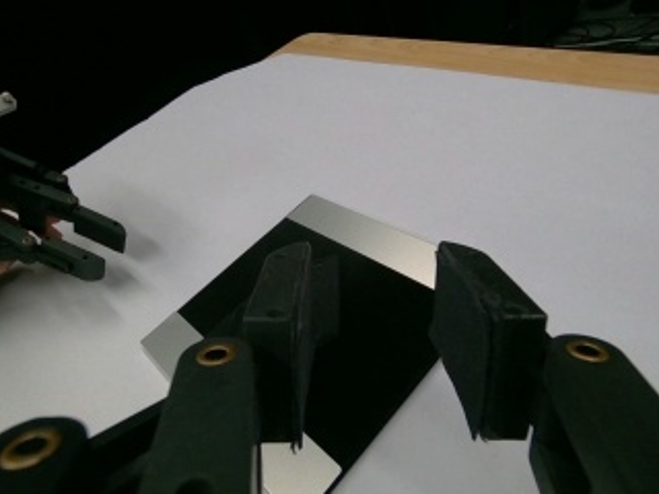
Are the camera and the plate at pixel x=367, y=340 more than 10 cm apart?
Yes
Report the depth value at pixel x=548, y=239.
Roughly 25.8 cm.
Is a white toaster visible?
No
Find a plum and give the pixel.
I'd need a view that shows the plum, and this one doesn't.
